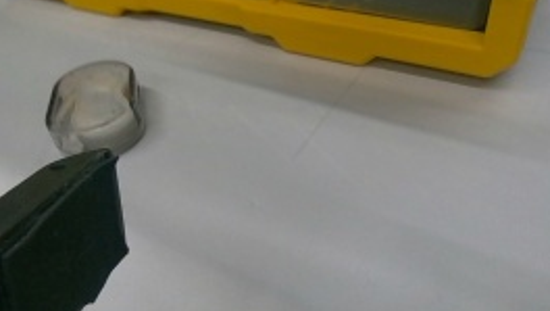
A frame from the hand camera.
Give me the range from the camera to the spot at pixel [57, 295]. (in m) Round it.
0.07

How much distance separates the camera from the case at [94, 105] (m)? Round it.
0.22

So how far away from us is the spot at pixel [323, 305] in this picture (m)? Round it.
0.14

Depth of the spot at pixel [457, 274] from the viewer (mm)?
146

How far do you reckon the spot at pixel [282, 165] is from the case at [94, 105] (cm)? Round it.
9

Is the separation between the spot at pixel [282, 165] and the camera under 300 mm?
yes

